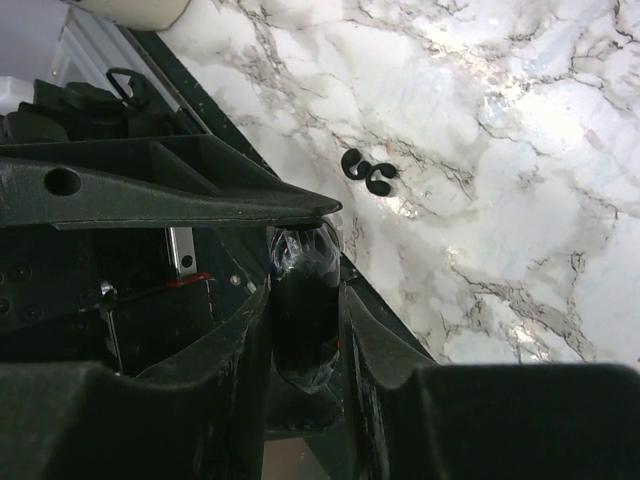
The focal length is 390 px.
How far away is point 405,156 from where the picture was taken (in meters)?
0.306

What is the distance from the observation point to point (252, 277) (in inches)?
15.63

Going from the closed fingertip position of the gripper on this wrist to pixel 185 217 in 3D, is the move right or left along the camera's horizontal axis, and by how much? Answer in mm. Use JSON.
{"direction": "left", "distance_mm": 35}

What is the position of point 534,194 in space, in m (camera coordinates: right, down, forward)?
(0.142, -0.032, 0.260)

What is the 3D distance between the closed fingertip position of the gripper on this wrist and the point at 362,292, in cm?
19.5

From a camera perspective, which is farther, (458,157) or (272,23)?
(272,23)

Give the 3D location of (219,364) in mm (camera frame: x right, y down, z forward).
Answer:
(-20, 24, 76)

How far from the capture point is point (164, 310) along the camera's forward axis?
17.3 cm

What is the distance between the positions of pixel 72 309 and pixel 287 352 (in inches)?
3.32

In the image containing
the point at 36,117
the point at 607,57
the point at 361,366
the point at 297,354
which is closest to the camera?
the point at 361,366

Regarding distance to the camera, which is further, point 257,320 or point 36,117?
point 36,117

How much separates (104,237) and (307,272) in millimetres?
90

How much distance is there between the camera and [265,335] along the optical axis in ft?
0.366

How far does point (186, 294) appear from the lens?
17.9cm

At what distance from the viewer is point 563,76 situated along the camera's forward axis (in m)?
0.247

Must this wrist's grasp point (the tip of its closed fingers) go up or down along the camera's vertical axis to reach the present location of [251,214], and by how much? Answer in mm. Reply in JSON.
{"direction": "up", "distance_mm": 28}

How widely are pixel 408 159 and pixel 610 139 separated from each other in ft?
0.423

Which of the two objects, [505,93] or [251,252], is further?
[251,252]

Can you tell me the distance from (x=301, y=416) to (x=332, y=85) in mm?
277

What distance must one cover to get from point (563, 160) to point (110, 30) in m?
0.550

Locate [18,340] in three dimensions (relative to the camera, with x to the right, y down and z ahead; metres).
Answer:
(-0.114, 0.037, 0.145)

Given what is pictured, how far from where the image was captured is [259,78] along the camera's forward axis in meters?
0.379

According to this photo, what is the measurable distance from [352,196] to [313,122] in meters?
0.077

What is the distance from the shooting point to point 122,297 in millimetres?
166

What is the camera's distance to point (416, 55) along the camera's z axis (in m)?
0.296

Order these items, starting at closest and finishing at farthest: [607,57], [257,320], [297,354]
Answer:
1. [257,320]
2. [297,354]
3. [607,57]

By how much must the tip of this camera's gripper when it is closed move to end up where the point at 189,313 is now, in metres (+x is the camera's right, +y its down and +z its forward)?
(-0.056, 0.013, 0.033)
